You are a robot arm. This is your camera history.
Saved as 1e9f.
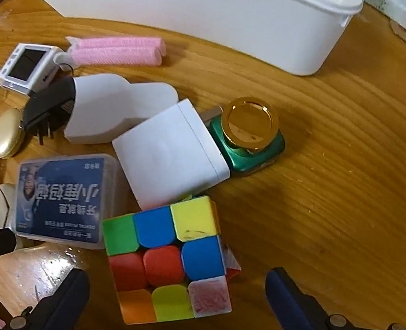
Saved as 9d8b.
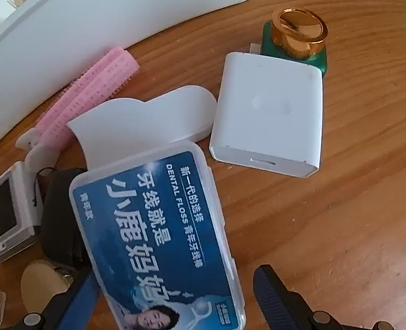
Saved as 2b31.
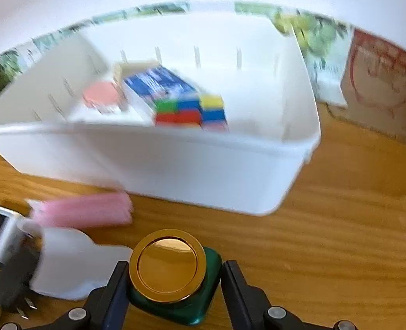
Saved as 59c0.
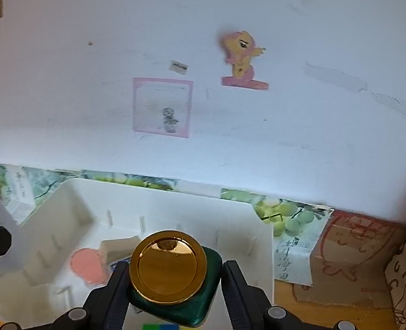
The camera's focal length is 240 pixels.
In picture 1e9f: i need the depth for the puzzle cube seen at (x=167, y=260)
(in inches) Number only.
4.0
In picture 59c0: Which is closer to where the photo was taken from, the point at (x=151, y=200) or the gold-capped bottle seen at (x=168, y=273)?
gold-capped bottle seen at (x=168, y=273)
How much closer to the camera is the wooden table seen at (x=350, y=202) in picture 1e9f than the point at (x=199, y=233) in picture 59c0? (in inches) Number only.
7.9
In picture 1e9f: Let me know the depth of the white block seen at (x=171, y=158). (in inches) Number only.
5.4
